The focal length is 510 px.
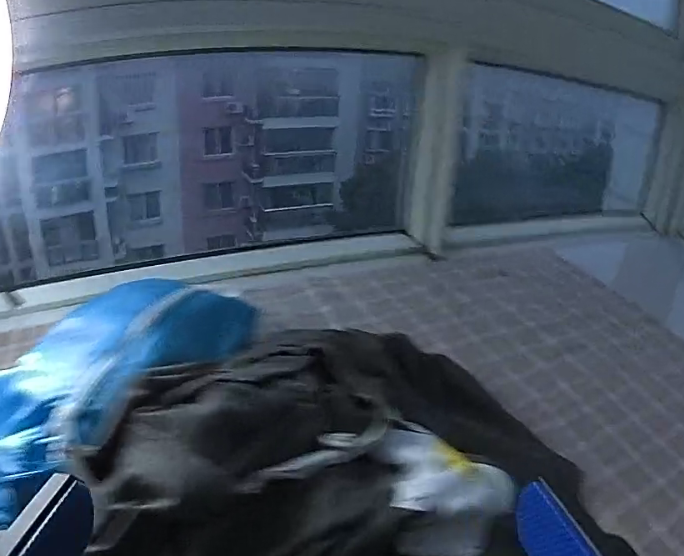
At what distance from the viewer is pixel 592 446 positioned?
45.0 centimetres

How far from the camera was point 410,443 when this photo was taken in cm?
32.7

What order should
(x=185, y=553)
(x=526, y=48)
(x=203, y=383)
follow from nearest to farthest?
(x=185, y=553) < (x=203, y=383) < (x=526, y=48)

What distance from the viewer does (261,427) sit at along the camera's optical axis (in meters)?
0.293

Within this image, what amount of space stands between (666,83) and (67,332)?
1.115 meters

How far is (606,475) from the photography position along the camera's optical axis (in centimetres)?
41.7

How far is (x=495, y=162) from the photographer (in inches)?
31.86

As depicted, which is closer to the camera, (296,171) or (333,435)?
(333,435)

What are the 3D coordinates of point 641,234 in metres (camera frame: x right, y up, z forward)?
(0.682, 0.112, 1.027)

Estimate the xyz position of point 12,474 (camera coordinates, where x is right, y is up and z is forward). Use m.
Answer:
(-0.201, -0.117, 0.251)

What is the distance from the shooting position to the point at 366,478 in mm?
293

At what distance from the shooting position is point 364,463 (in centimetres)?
30.4

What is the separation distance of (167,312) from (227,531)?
0.653 ft

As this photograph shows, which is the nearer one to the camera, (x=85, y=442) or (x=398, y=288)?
(x=85, y=442)

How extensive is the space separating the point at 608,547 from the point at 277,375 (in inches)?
11.10

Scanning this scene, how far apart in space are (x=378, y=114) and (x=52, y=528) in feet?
2.281

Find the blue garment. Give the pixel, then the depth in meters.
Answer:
[134,357], 0.338 meters

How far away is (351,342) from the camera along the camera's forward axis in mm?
396

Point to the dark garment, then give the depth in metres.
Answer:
[302,523], 0.250 metres
